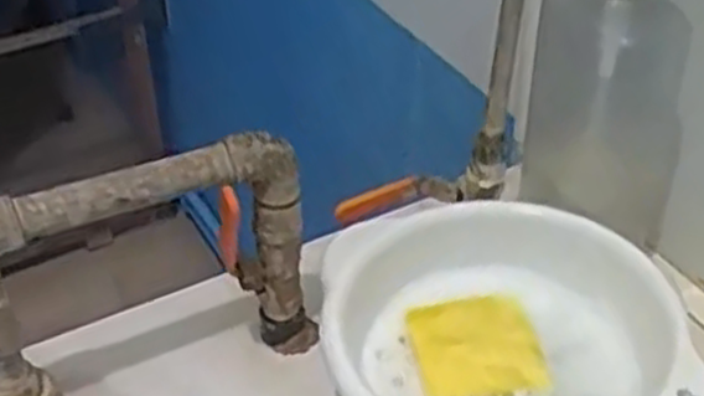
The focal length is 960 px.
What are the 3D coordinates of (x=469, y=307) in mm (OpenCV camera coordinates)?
(74, 69, 604)

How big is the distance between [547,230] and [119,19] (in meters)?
1.235

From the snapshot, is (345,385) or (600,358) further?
(600,358)

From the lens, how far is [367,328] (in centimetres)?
57.8

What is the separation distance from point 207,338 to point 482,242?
19.3 centimetres

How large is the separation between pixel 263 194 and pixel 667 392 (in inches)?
9.74

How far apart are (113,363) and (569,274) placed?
29.9cm

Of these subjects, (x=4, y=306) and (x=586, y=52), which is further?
(x=586, y=52)

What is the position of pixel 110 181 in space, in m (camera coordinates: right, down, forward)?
(-0.125, -0.008, 0.509)

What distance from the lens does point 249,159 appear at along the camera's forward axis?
1.760ft

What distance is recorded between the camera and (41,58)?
1649 mm

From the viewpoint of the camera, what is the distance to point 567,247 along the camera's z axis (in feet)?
1.936

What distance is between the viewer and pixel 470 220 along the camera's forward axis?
1.996 feet

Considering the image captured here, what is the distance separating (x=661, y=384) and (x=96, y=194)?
31.7 centimetres

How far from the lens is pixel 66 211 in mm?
496

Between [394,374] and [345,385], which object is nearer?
[345,385]

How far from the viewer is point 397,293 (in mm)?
599

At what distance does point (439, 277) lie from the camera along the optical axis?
0.610 metres

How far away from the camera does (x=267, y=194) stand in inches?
21.95

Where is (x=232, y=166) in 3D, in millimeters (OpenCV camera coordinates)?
(-66, -17, 537)

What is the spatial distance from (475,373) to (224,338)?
176mm
